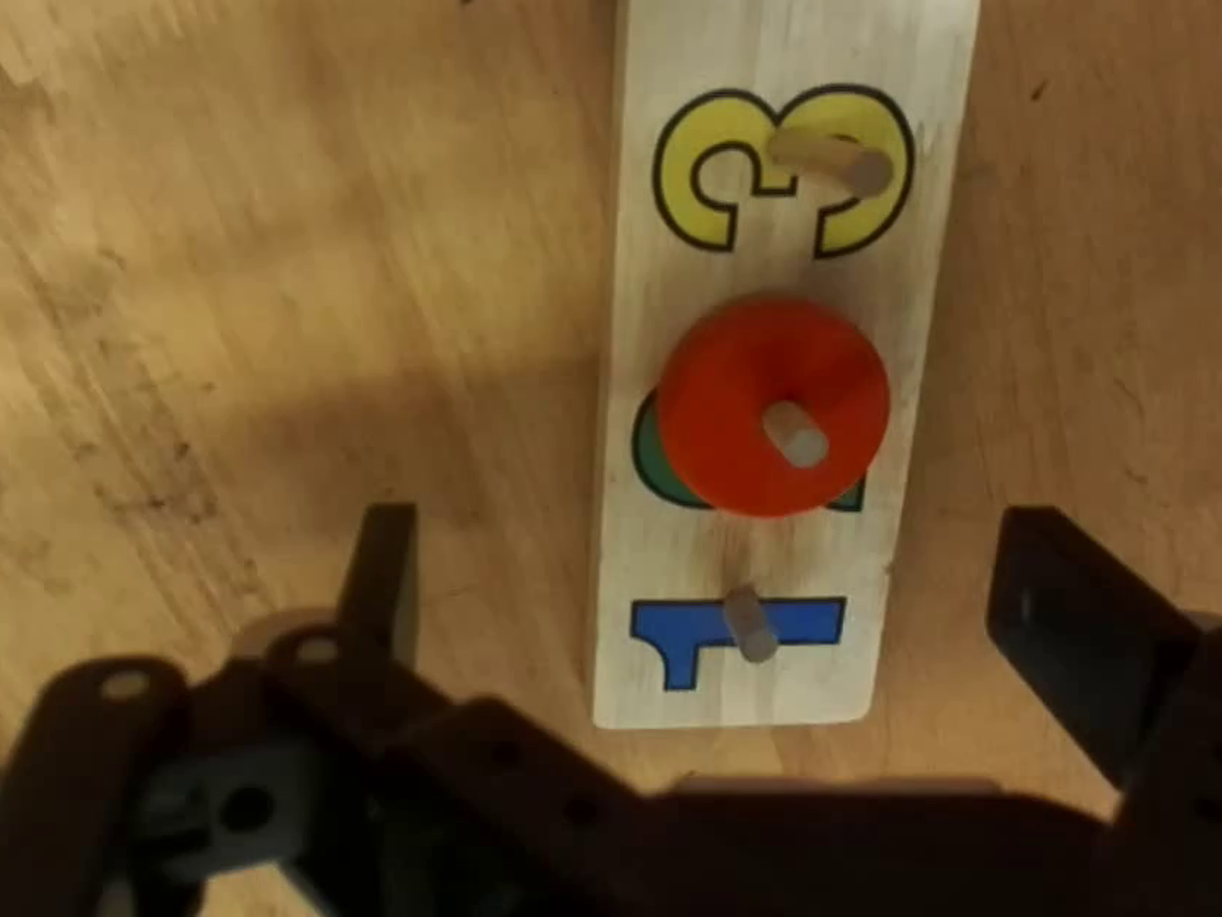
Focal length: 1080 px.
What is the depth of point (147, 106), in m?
0.169
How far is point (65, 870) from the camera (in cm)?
8.3
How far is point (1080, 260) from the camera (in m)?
0.189
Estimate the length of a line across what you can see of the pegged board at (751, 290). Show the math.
Real span ≈ 5.3 cm
Edges: (613, 284), (931, 299)
Apparent span = √((931 - 613)² + (299 - 284)²) = 318 px
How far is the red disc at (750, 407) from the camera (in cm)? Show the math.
Real span ≈ 3.7 cm
Edges: (657, 407), (889, 407)
Apparent span = 889 - 657 = 232 px
Depth = focal length · real span / apparent span = 1080 · 3.7 / 232 = 17.2 cm
